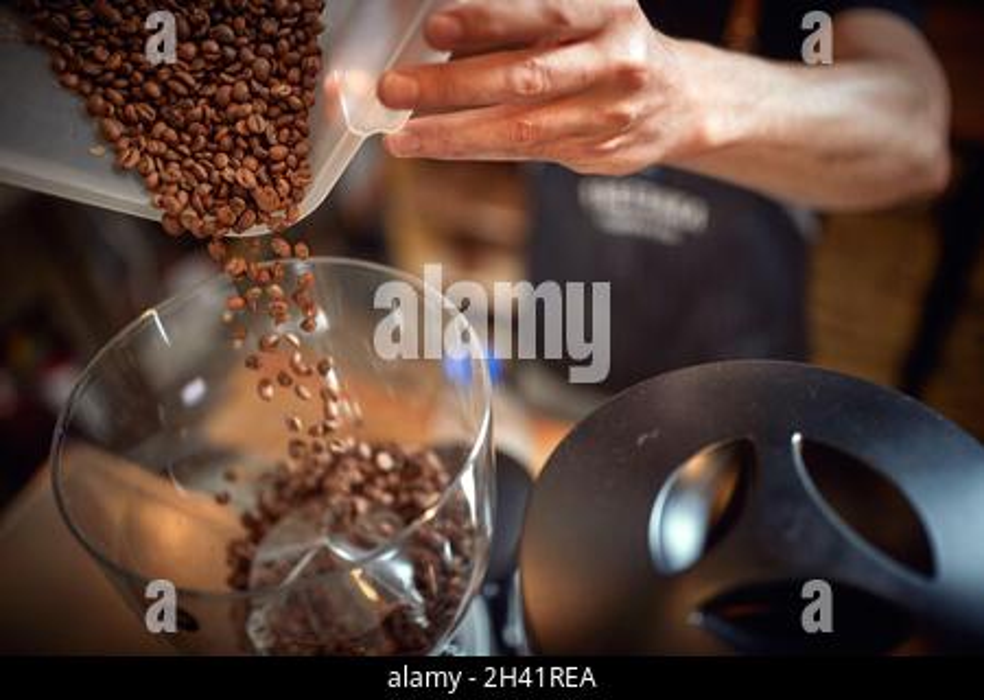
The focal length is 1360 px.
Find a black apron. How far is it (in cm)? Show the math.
Position in the image: (676, 265)
Edge pixels: (534, 215), (803, 313)
Apparent size = sqrt((803 - 534)**2 + (313 - 215)**2) = 286 px
Real size ~ 22.6 cm
Distance = focal length * real size / apparent size = 1360 * 22.6 / 286 = 107.5 cm
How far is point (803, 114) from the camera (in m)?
0.81
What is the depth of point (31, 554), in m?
0.77
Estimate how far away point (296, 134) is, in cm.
60.6
